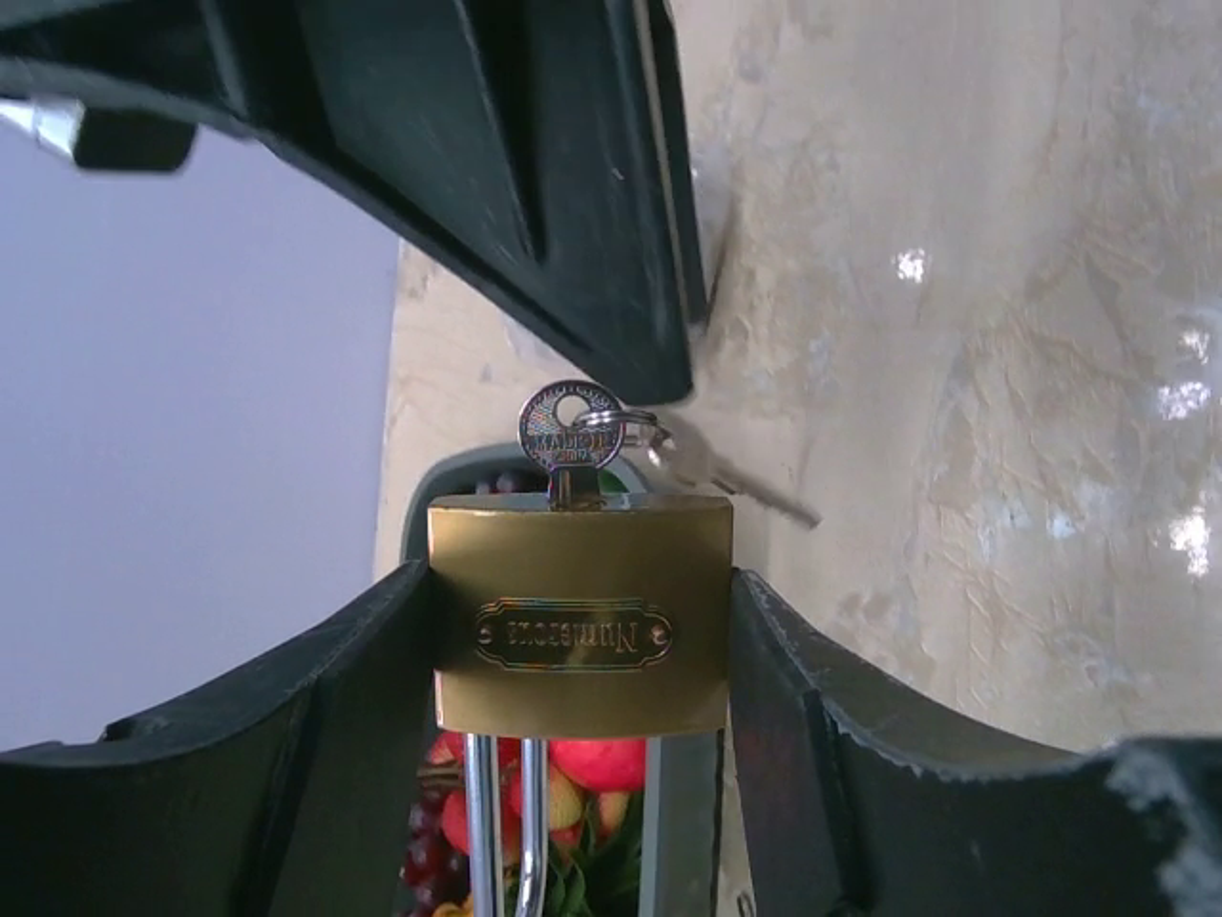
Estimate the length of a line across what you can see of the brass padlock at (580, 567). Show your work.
True size ≈ 6.3 cm
Endpoints: (580, 383), (580, 736)
Apparent size = 736 - 383 = 353 px
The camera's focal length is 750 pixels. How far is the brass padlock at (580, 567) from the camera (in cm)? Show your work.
Distance from the camera = focal length × true size / apparent size = 750 × 6.3 / 353 = 13.4 cm
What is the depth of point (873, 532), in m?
0.318
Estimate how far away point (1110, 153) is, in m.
0.263
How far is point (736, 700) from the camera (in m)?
0.125
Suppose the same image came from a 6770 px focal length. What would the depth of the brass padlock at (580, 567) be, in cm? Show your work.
Distance from the camera = focal length × true size / apparent size = 6770 × 6.3 / 353 = 120.8 cm
